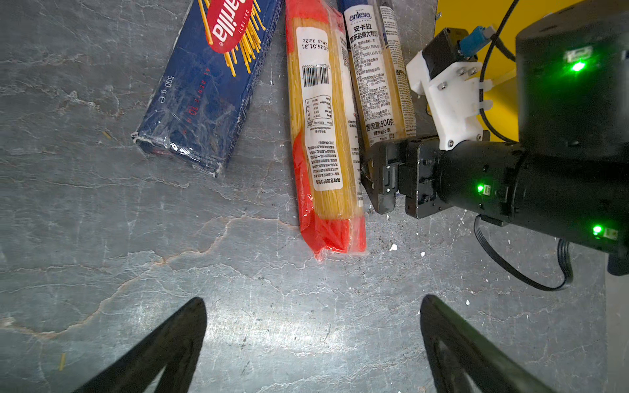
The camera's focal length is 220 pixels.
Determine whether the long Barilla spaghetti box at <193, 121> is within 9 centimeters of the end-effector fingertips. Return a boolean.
false
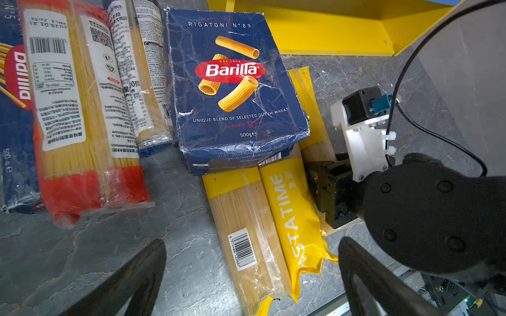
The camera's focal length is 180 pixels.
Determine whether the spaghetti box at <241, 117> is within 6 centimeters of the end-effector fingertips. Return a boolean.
false
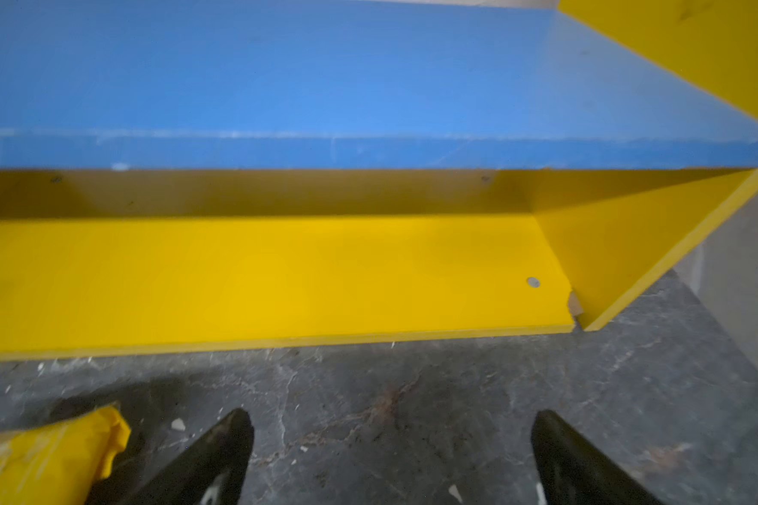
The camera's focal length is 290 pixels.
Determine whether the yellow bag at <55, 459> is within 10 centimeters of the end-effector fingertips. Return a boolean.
false
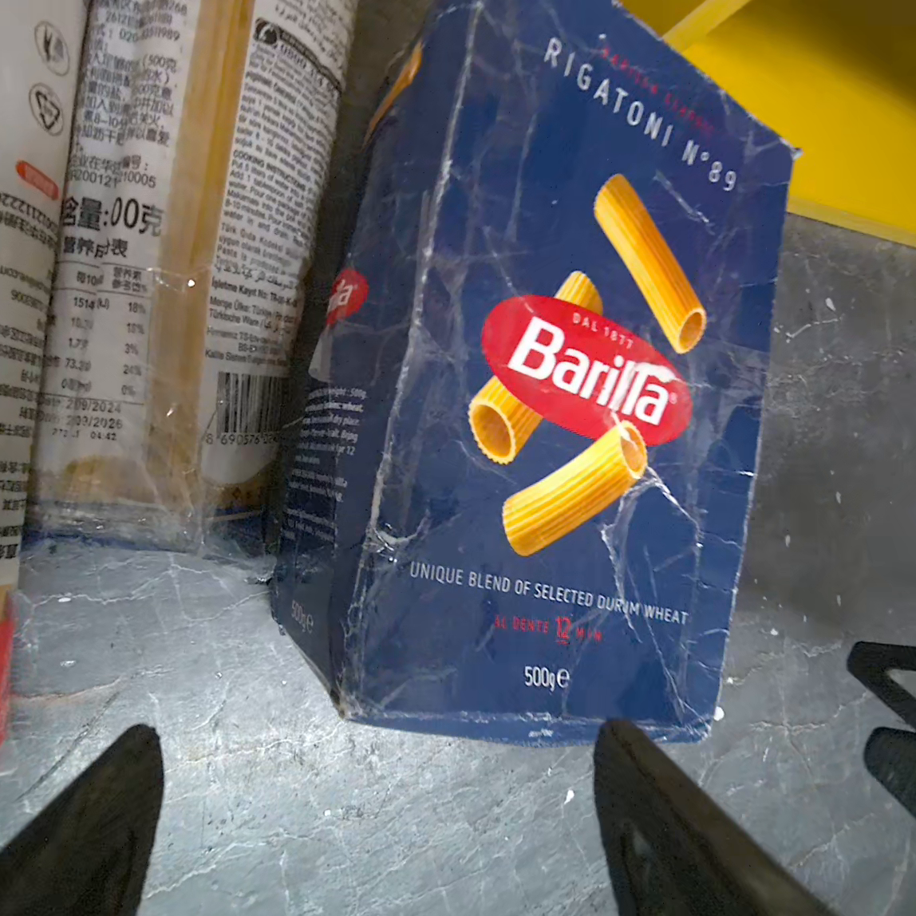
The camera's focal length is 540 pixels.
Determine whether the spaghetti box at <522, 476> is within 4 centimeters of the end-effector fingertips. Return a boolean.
false
